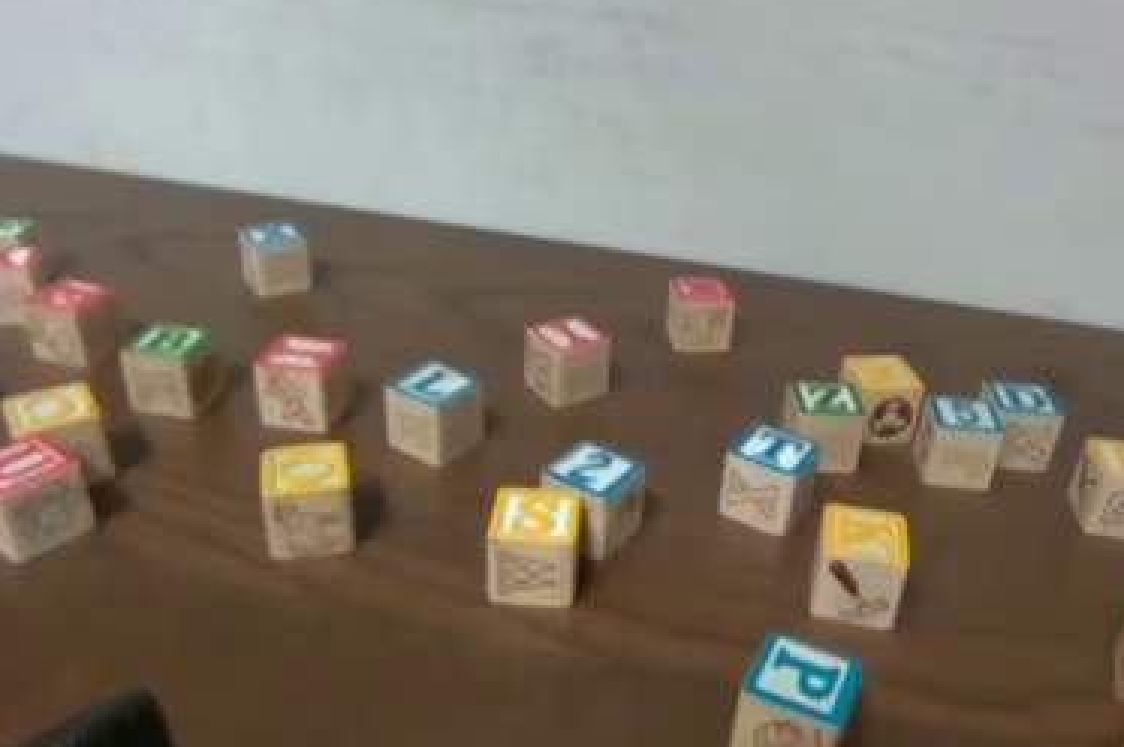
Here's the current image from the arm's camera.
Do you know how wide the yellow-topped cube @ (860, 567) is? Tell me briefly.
Around 30 mm, I'd say.

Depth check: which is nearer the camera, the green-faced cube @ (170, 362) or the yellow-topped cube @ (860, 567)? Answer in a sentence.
I'd say the yellow-topped cube.

